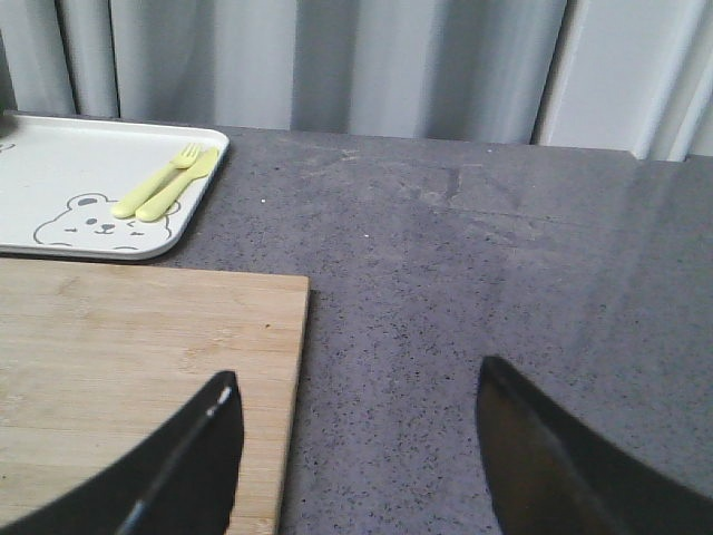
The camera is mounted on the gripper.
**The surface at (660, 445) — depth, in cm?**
Roughly 34.0 centimetres.

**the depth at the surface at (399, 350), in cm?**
Roughly 39.2 centimetres.

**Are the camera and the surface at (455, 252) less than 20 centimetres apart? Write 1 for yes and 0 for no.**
0

